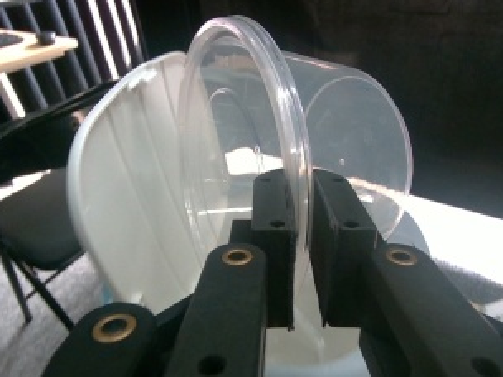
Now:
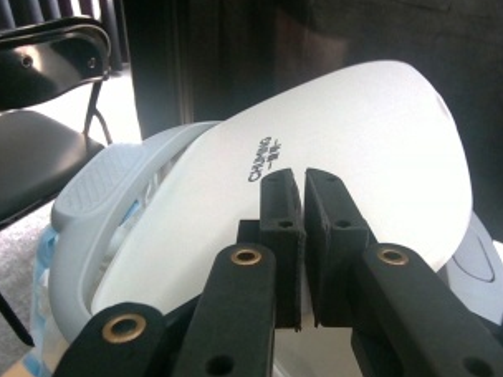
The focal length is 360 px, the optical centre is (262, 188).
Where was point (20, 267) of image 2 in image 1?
[86, 298]
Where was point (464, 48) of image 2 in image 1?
[470, 45]
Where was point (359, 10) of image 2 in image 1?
[363, 24]
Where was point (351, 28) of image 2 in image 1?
[358, 42]
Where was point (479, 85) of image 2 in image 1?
[491, 77]
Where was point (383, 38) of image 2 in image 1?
[389, 47]
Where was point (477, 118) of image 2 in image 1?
[494, 109]
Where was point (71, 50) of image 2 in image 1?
hidden
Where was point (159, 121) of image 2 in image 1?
hidden
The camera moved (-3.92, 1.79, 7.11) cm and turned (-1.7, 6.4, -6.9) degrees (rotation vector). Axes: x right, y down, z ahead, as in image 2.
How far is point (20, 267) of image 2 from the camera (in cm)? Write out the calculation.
In image 1: (86, 298)
Lens distortion: small
Corrected for the turn = (86, 298) rotated by (1.7, -6.4, 6.9) degrees = (22, 268)
Parallax in x = 22 - 20 = 2 px, too small to triangulate
Estimated depth ~ 111.6 cm
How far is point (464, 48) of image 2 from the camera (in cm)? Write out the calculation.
In image 1: (470, 45)
Lens distortion: small
Corrected for the turn = (470, 45) rotated by (1.7, -6.4, 6.9) degrees = (437, 64)
Parallax in x = 437 - 464 = -27 px
Pixels from centre = 437 - 262 = 175 px
Depth = (focal length * move right - pixels from centre * move ahead) / parallax = (360 * (-3.92) - 175 * 7.11) / (-27) = (-1411.2 - 1244.25) / (-27) = -2655.45 / (-27) = 98.3 cm
